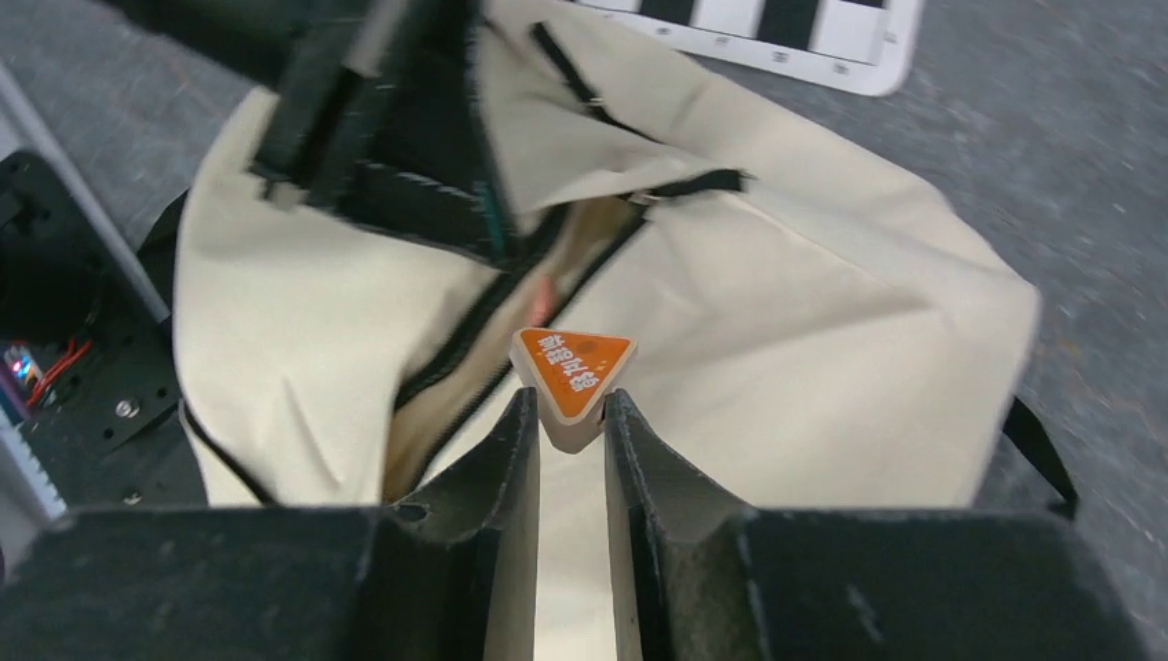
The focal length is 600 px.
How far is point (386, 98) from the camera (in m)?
0.167
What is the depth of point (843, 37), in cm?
36.0
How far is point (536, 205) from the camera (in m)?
0.289
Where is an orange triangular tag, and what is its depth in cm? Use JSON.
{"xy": [569, 364], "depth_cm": 15.3}
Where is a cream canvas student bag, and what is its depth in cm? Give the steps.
Pixel: (732, 241)
Opposite edges: (179, 253), (995, 253)
Apparent span = 995 - 179 = 816 px
Physical span ~ 38.8 cm
Depth = focal length * physical span / apparent span = 600 * 38.8 / 816 = 28.5 cm
